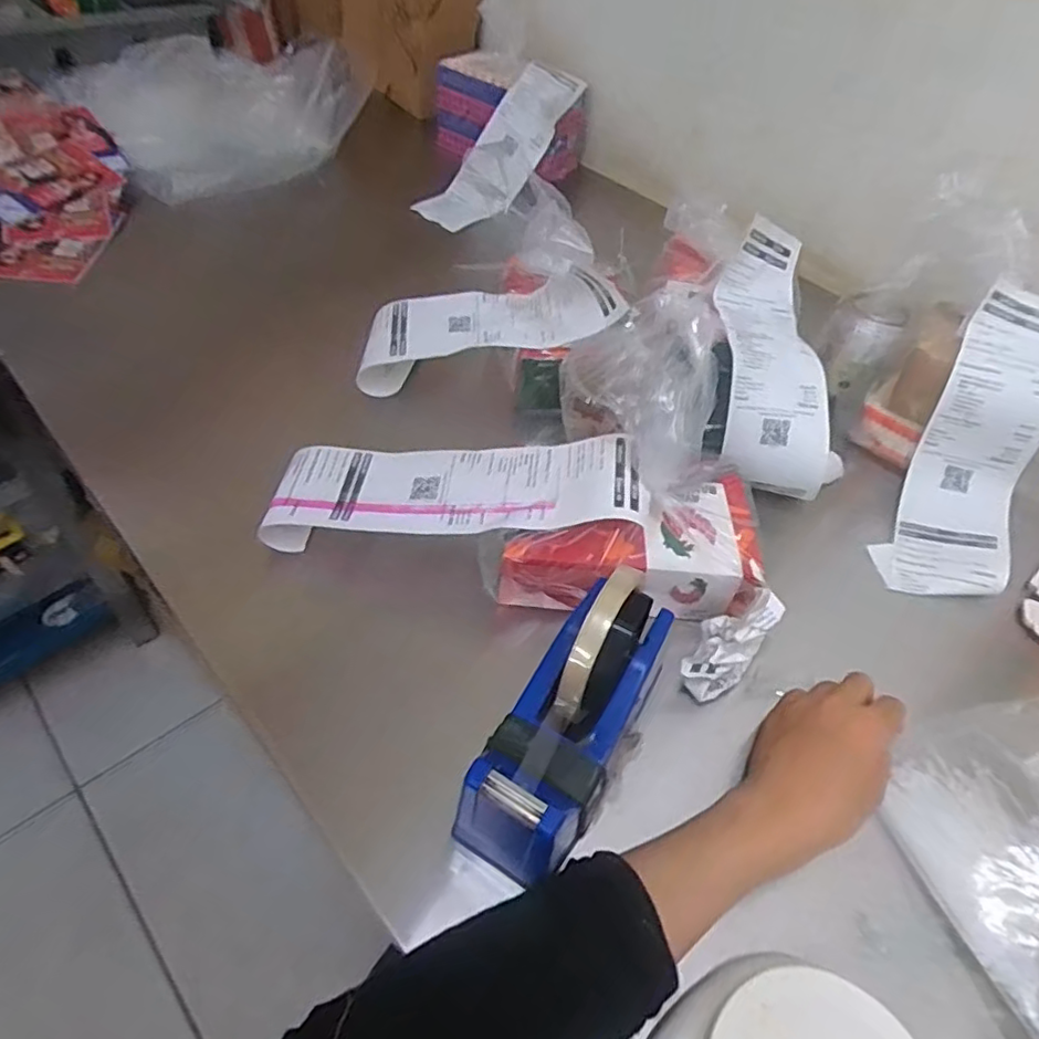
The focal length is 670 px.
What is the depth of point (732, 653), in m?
0.414
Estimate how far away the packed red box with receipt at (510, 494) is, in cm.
46.5
